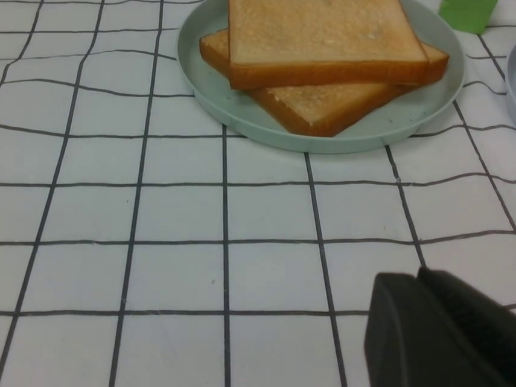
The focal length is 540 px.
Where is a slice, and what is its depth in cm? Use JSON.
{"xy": [322, 32], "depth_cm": 34.0}
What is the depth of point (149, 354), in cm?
23.8
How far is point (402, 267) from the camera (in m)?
0.267
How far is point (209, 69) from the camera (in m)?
0.370
